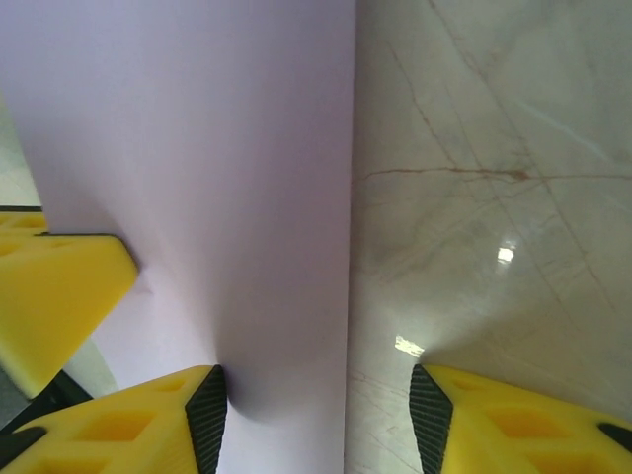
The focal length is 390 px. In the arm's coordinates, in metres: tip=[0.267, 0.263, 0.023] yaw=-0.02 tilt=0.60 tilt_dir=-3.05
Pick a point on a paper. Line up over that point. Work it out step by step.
Paper: pixel (183, 127)
Going straight down, the gripper lands at: (341, 355)
Offset right in the image: about -0.036 m
Offset up in the image: about 0.056 m
Image right, in the arm's axes = (cos(yaw), sin(yaw)) = (cos(-0.02), sin(-0.02)) = (1.000, -0.020)
Image up, in the arm's axes = (-sin(yaw), cos(yaw)) = (0.020, 1.000)
Move = offset right * image right + offset up * image up = -0.036 * (1.000, -0.020) + 0.056 * (0.020, 1.000) = (-0.035, 0.057) m
New position = tip + move = (0.267, 0.263) + (-0.035, 0.057) = (0.232, 0.320) m
Distance to move = sqrt((-0.035)^2 + 0.057^2) = 0.067 m
Already lined up (within 0.02 m)? 0.067 >= 0.02, so no
